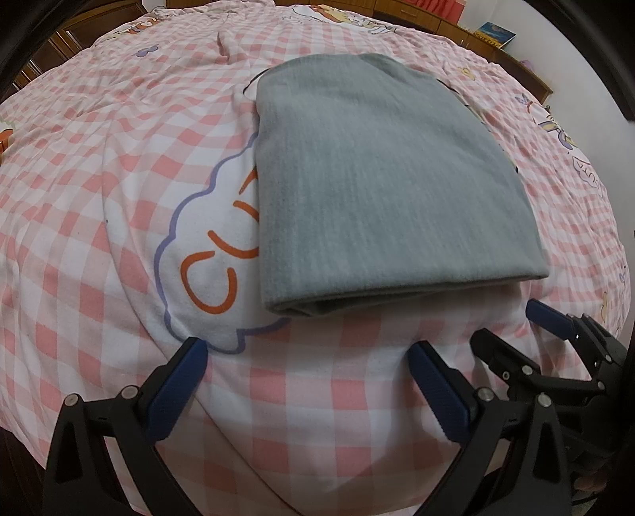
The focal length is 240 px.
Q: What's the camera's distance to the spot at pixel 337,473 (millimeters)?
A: Around 79 millimeters.
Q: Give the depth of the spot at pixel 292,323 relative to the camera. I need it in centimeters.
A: Around 9.3 centimeters.
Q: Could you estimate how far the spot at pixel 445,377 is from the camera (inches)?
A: Around 2.9 inches.
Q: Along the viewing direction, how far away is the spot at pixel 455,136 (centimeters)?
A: Around 12.4 centimeters.
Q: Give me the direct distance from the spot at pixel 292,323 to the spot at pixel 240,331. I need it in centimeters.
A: Around 2.1 centimeters.
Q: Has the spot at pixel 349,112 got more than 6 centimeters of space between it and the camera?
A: Yes.
